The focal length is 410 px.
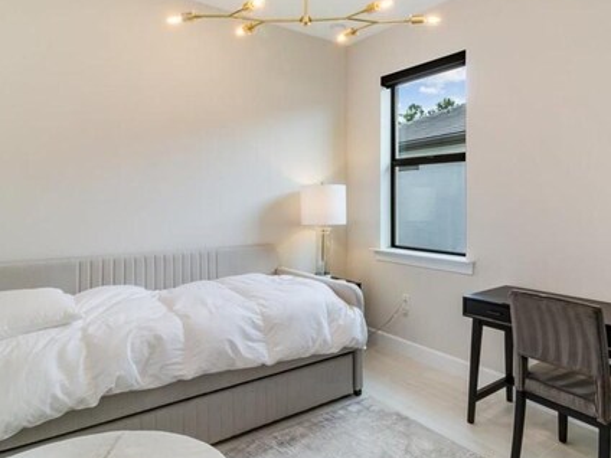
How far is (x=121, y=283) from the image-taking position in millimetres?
2980

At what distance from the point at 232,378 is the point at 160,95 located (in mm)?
2102

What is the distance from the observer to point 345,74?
408 cm

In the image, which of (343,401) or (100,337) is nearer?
(100,337)

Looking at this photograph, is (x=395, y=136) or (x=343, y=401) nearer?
(x=343, y=401)

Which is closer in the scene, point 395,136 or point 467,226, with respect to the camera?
point 467,226

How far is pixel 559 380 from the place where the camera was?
1881 mm

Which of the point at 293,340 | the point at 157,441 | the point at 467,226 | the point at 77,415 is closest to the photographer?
the point at 157,441

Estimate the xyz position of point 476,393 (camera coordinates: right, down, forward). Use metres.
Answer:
(1.02, 0.97, 2.44)

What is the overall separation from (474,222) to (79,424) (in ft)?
8.57

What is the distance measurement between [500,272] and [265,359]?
1.68 m

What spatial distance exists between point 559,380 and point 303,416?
144cm

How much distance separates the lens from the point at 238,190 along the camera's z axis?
3542 mm

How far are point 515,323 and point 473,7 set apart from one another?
2.26m

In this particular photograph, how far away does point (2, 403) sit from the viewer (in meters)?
1.74

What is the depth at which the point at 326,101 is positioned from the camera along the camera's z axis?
397 cm

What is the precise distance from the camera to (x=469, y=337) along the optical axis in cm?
301

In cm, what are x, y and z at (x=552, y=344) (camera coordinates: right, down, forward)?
(111, 51, 180)

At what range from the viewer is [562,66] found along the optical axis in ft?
7.73

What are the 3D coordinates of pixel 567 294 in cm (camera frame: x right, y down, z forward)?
(159, 40, 242)

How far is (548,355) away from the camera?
5.98 ft

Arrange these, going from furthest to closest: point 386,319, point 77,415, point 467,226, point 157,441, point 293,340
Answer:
point 386,319 > point 467,226 > point 293,340 > point 77,415 > point 157,441

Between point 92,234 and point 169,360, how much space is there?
4.33ft
